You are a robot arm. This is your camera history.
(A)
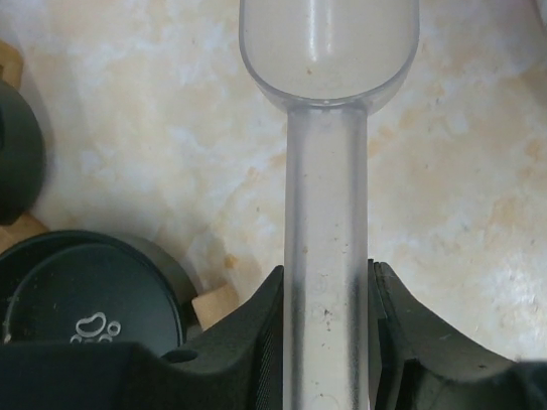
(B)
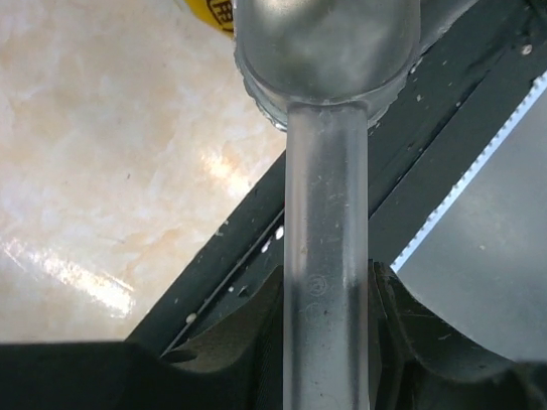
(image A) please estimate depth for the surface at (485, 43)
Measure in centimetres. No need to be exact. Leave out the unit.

29

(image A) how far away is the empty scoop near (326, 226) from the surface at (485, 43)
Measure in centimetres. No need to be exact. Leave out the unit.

24

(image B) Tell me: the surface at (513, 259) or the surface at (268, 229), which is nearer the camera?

surface at (268, 229)

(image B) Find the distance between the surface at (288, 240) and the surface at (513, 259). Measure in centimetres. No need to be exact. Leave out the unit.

44

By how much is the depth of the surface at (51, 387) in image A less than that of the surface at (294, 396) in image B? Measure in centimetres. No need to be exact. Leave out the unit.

8

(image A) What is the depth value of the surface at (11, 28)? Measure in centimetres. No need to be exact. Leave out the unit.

33

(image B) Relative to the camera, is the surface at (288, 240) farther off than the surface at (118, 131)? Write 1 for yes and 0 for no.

0

